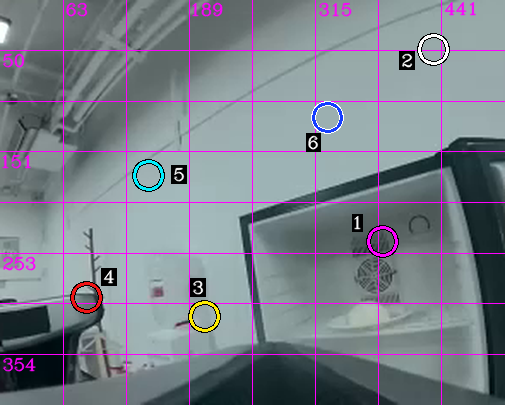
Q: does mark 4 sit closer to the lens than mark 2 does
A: yes
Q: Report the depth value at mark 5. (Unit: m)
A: 2.006 m
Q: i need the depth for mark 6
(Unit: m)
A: 1.180 m
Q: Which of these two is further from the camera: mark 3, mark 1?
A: mark 3
